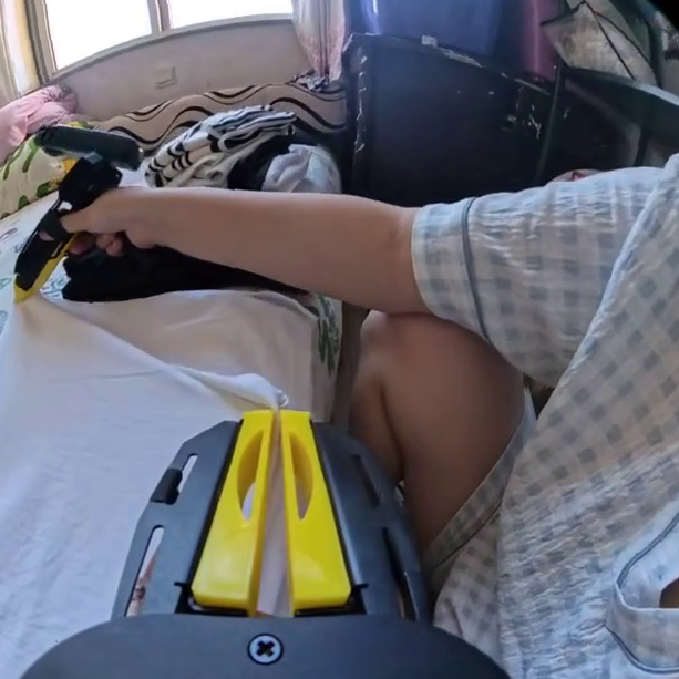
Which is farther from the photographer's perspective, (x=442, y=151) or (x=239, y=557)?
(x=442, y=151)

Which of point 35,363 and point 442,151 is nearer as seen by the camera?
point 35,363

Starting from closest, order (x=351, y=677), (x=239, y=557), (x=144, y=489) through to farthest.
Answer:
(x=351, y=677) < (x=239, y=557) < (x=144, y=489)

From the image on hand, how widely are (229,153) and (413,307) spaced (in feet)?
1.232

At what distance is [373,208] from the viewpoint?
0.263 meters

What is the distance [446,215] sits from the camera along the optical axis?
0.795 feet

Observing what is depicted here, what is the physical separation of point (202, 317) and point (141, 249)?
12.4 centimetres

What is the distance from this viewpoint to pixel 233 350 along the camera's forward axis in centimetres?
28.2

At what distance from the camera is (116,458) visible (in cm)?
17.5

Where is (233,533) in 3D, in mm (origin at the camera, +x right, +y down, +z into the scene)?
(-25, 47, 63)

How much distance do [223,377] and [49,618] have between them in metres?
0.228

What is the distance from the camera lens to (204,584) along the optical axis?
0.159ft

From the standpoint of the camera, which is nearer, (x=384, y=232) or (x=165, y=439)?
(x=165, y=439)

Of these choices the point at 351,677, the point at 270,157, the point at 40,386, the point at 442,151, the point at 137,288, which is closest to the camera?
the point at 351,677

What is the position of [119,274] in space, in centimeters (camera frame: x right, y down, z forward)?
(-25.8, -9.2, 31.3)

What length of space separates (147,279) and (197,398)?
7.59 inches

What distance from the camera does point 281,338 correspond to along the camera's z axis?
1.038 feet

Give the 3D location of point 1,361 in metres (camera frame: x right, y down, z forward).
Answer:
(-0.410, 0.001, 0.233)

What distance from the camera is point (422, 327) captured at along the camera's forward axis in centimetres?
29.4

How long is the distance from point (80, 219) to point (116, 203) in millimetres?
54

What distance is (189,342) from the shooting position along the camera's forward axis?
0.281 metres

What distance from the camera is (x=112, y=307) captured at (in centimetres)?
31.3

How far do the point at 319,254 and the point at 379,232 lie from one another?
5.3 cm
